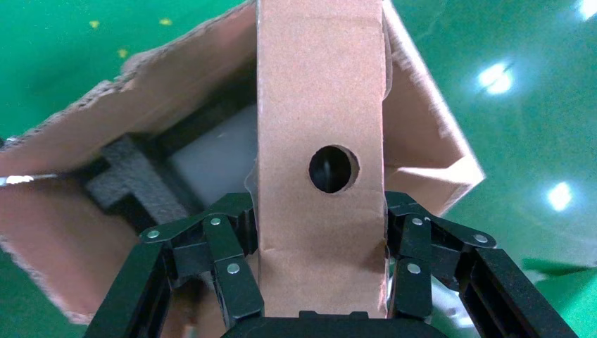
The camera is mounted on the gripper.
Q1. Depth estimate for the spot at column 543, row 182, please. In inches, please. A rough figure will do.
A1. around 21 inches

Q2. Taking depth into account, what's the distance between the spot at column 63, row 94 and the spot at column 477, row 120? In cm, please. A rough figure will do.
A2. around 62 centimeters

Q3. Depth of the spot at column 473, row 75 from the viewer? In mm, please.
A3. around 485 millimeters

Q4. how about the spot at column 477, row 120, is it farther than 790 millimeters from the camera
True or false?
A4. false

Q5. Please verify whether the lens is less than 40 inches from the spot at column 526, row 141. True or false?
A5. true

